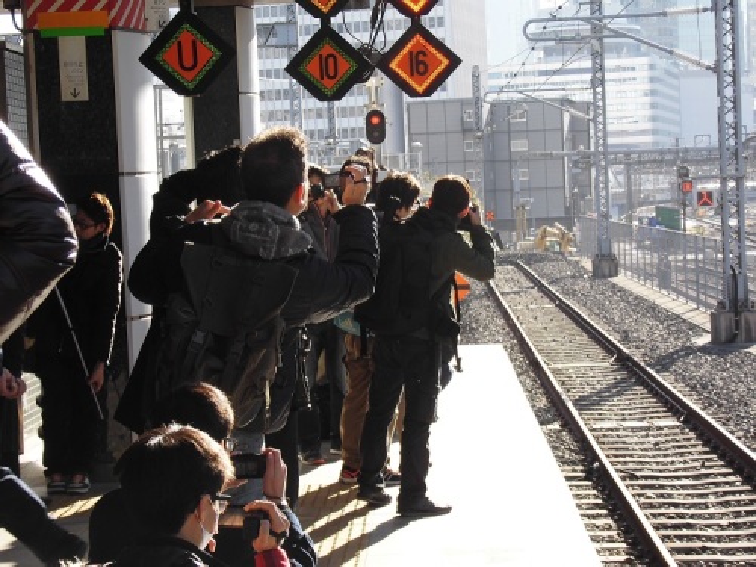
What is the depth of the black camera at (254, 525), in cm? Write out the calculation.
Endpoints: (264, 511), (246, 539)
Actual size ≈ 6.9 cm
Size in the image = √((264 − 246)² + (539 − 511)²) = 33 px
Focal length ≈ 1760 px
Depth = focal length × actual size / size in the image = 1760 × 6.9 / 33 = 368.0 cm
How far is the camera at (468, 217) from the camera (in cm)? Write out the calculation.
Endpoints: (477, 206), (459, 230)
Actual size ≈ 15.7 cm
Size in the image = √((477 − 459)² + (230 − 206)²) = 30 px
Depth = focal length × actual size / size in the image = 1760 × 15.7 / 30 = 921.1 cm
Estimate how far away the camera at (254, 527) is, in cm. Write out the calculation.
Endpoints: (264, 511), (246, 539)
Actual size ≈ 6.9 cm
Size in the image = √((264 − 246)² + (539 − 511)²) = 33 px
Depth = focal length × actual size / size in the image = 1760 × 6.9 / 33 = 368.0 cm
